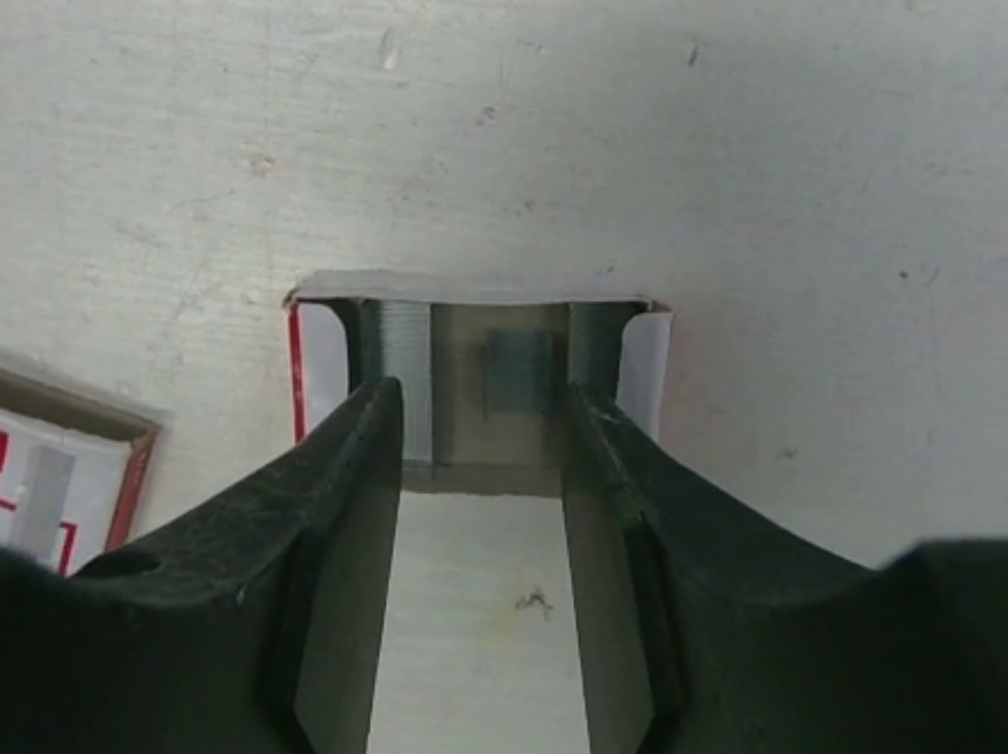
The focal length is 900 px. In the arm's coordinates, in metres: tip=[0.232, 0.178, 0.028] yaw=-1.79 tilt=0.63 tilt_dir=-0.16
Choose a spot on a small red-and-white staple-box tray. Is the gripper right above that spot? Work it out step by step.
Small red-and-white staple-box tray: at (476, 359)
Going straight down, the gripper lands at: (486, 362)
Offset right in the image ~ -0.002 m
Offset up in the image ~ 0.001 m
Image right, in the arm's axes = (cos(yaw), sin(yaw)) = (cos(-1.79), sin(-1.79)) = (-0.217, -0.976)
Image up, in the arm's axes = (-sin(yaw), cos(yaw)) = (0.976, -0.217)
Move = offset right * image right + offset up * image up = -0.002 * (-0.217, -0.976) + 0.001 * (0.976, -0.217) = (0.001, 0.002) m
New position = tip + move = (0.232, 0.178) + (0.001, 0.002) = (0.233, 0.180) m
Length of the move = sqrt(0.001**2 + 0.002**2) = 0.002 m
Lined up (within 0.02 m)? 0.002 < 0.02, so yes
